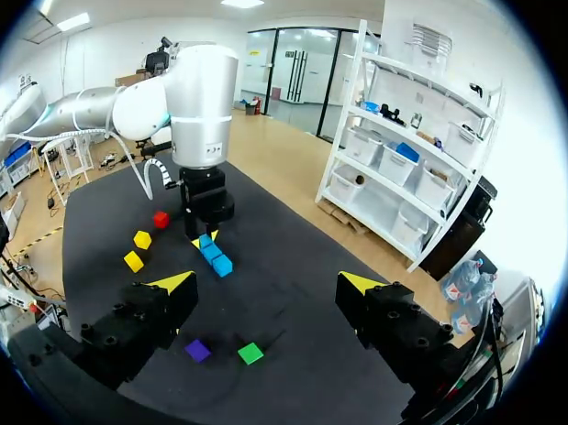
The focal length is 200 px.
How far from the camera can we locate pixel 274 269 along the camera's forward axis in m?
0.415

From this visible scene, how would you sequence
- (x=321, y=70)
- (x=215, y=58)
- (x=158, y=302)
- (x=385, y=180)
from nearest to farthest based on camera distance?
(x=158, y=302) < (x=215, y=58) < (x=385, y=180) < (x=321, y=70)

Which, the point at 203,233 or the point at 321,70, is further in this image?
the point at 321,70

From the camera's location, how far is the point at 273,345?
287 millimetres

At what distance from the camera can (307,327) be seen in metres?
0.325

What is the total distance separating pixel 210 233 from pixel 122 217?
0.975ft

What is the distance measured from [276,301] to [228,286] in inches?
4.04

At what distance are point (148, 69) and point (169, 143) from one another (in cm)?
104.0

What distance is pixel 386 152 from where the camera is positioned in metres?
1.220

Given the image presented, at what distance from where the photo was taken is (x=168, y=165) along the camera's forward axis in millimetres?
644

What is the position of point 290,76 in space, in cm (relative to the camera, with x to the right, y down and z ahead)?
(16.4, -268.2, 314.7)

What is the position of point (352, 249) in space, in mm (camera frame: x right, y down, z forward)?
(563, 305, 1500)

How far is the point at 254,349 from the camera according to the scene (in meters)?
0.254

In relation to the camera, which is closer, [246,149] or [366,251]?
[366,251]

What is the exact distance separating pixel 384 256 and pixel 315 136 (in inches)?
106.54

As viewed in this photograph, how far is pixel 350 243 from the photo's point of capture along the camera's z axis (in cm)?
155.3

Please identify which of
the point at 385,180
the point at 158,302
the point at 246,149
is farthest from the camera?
the point at 246,149

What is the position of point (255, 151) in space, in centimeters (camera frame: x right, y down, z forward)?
(-37.8, -82.2, 250.7)

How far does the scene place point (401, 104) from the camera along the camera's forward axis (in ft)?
4.306

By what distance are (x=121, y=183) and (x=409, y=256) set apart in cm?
191.2

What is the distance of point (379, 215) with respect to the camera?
1.624m

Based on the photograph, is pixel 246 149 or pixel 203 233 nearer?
pixel 203 233

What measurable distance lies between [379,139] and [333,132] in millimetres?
2170
